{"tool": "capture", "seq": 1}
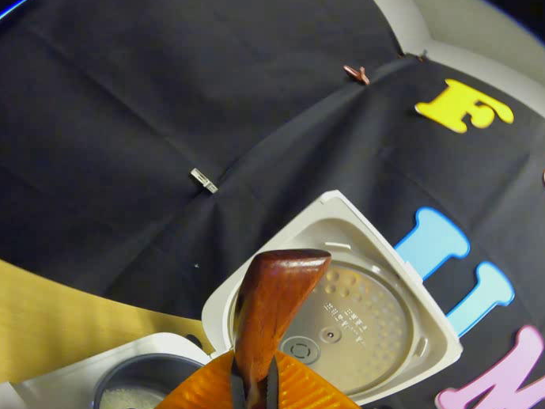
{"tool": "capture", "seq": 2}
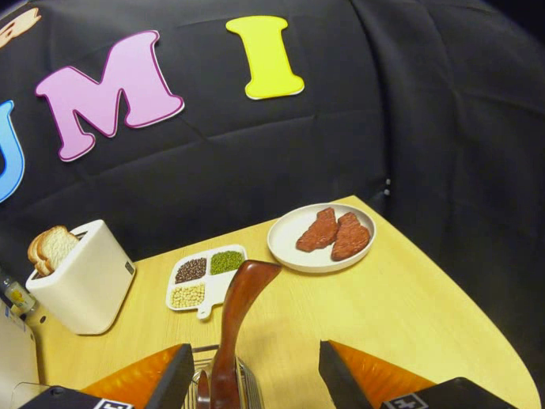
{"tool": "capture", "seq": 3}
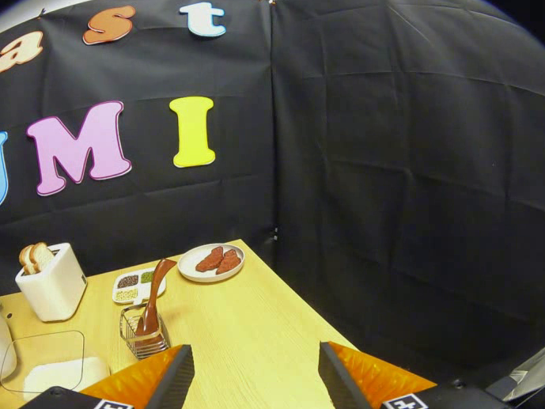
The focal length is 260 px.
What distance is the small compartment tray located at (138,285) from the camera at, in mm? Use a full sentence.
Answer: The distance between the lens and the small compartment tray located at (138,285) is 596 millimetres.
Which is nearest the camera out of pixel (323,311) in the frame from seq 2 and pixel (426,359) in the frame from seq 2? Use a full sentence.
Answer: Of pixel (323,311) in the frame from seq 2 and pixel (426,359) in the frame from seq 2, the one in front from the camera's view is pixel (426,359) in the frame from seq 2.
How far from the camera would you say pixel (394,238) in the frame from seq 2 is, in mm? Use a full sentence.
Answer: From where the picture was taken, pixel (394,238) in the frame from seq 2 is about 426 millimetres away.
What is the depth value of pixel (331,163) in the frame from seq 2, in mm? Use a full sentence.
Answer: Pixel (331,163) in the frame from seq 2 sits 722 millimetres from the camera.
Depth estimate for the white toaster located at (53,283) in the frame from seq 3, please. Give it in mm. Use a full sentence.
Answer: Along the camera's viewing axis, the white toaster located at (53,283) in the frame from seq 3 is 407 millimetres out.
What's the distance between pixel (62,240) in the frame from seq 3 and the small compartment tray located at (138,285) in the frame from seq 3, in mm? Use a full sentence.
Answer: The 3D distance between pixel (62,240) in the frame from seq 3 and the small compartment tray located at (138,285) in the frame from seq 3 comes to 395 millimetres.
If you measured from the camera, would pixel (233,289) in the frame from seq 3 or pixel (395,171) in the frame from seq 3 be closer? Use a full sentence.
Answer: When pixel (233,289) in the frame from seq 3 and pixel (395,171) in the frame from seq 3 are compared by distance to the camera, the closer is pixel (233,289) in the frame from seq 3.
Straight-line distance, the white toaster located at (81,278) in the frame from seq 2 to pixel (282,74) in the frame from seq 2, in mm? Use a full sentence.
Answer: A string stretched from the white toaster located at (81,278) in the frame from seq 2 to pixel (282,74) in the frame from seq 2 would measure 683 millimetres.
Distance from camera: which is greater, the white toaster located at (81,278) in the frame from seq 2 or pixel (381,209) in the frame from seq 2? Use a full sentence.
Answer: Given the white toaster located at (81,278) in the frame from seq 2 and pixel (381,209) in the frame from seq 2, the farther one from the lens is pixel (381,209) in the frame from seq 2.
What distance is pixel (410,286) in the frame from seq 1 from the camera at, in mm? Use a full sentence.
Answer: As far as I can tell, pixel (410,286) in the frame from seq 1 is 178 millimetres from the camera.
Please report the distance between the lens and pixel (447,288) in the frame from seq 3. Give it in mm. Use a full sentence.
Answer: In camera coordinates, pixel (447,288) in the frame from seq 3 has a depth of 583 millimetres.
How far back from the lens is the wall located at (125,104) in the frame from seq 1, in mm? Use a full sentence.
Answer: Measured from the camera, the wall located at (125,104) in the frame from seq 1 is 623 millimetres away.
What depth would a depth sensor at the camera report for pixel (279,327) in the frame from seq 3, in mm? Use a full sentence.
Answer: Pixel (279,327) in the frame from seq 3 has a depth from the camera of 452 millimetres.
